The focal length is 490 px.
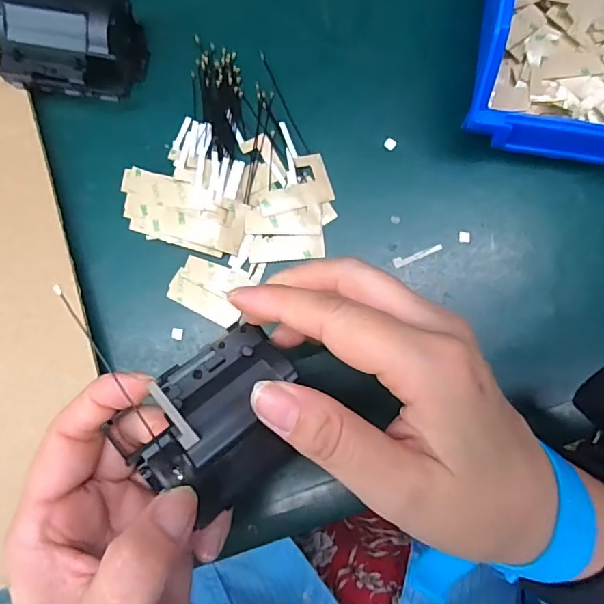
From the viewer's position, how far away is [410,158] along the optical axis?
0.278 meters

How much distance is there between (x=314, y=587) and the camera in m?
0.319

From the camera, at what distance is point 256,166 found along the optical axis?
0.912 ft

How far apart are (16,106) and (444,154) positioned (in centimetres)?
24.0

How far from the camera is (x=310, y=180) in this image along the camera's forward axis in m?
0.275

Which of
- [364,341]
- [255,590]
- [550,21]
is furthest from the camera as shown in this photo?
[255,590]

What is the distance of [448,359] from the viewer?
0.147m

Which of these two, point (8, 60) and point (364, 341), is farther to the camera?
point (8, 60)

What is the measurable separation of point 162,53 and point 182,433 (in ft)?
0.737

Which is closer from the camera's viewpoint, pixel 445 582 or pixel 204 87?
pixel 445 582

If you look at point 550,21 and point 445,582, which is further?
point 550,21

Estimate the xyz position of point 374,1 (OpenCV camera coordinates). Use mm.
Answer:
(43, -179, 283)

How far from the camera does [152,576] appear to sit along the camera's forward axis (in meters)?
0.149

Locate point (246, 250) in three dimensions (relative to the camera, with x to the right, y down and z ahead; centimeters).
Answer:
(-3.0, -2.9, 27.2)

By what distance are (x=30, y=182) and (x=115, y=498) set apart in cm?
17.6

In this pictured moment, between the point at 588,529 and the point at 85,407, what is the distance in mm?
182

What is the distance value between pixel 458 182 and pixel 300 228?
9.4 cm

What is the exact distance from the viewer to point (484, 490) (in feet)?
0.493

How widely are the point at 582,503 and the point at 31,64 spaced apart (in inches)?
13.02

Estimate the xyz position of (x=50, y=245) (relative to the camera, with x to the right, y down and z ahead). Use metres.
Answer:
(-0.135, -0.031, 0.264)

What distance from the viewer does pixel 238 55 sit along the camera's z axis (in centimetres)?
28.3

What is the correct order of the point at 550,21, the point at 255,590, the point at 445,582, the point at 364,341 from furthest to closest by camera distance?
the point at 255,590, the point at 550,21, the point at 445,582, the point at 364,341

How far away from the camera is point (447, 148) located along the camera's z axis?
274mm
